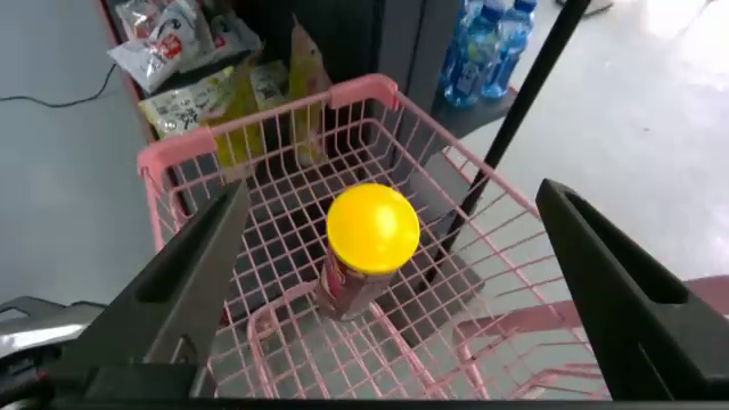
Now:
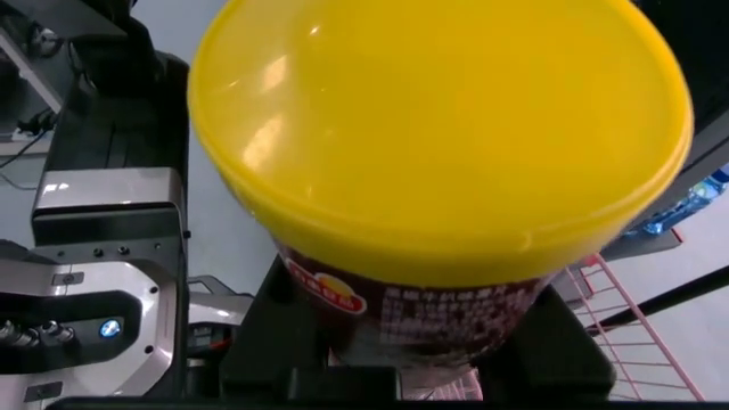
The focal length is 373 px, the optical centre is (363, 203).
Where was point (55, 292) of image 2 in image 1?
out of view
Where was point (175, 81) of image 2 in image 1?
out of view
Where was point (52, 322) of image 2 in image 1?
out of view
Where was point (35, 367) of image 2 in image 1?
out of view
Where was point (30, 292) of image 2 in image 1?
out of view
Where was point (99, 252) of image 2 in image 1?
out of view
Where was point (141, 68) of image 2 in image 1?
out of view
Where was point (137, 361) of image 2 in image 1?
out of view
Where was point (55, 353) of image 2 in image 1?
out of view
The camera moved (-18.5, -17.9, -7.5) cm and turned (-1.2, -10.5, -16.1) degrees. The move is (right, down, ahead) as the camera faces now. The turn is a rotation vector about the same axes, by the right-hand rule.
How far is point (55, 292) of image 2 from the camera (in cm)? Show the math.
Match in image 1: out of view, so can't triangulate
Estimated depth ~ 35.9 cm
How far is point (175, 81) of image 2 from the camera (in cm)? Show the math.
Match in image 1: out of view, so can't triangulate
Estimated depth ~ 51.5 cm
